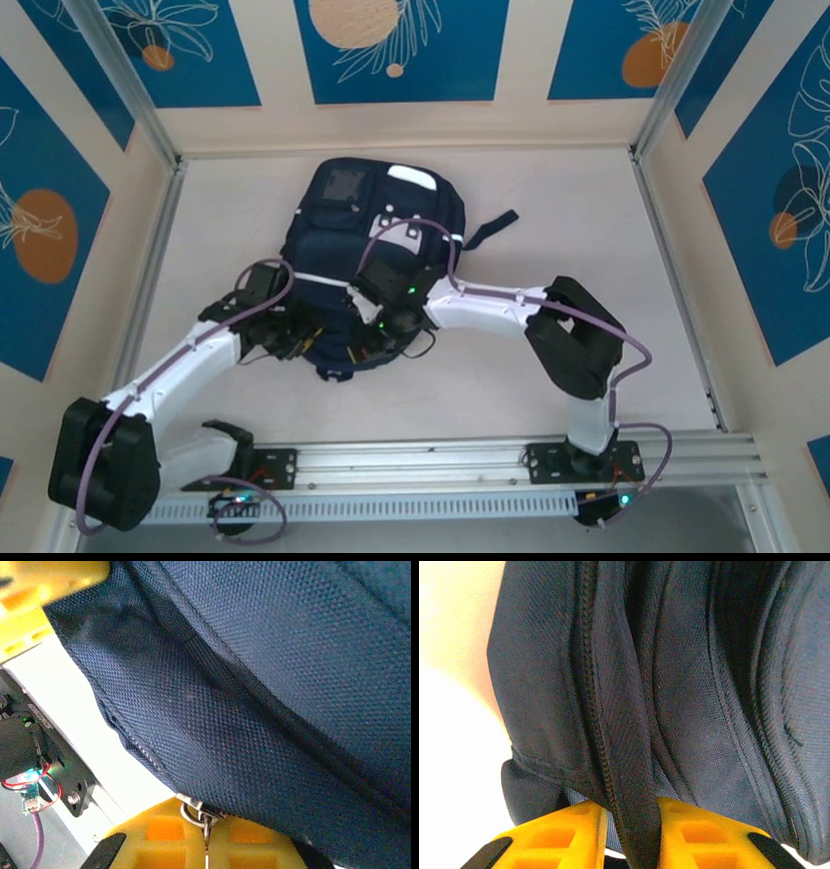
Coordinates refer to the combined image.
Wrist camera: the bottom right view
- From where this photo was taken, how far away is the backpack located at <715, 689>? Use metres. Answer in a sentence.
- The backpack located at <715, 689> lies at roughly 0.094 metres from the camera.
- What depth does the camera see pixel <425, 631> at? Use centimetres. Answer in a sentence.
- Looking through the camera, pixel <425, 631> is about 9.0 centimetres away.
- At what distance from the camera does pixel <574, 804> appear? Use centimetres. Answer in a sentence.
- Pixel <574, 804> appears at a camera distance of 9.0 centimetres.
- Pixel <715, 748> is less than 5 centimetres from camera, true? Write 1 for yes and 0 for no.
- 0
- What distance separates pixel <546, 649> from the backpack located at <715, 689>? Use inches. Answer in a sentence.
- The distance from pixel <546, 649> to the backpack located at <715, 689> is 2.4 inches.
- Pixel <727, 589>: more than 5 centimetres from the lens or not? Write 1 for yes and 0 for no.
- 1
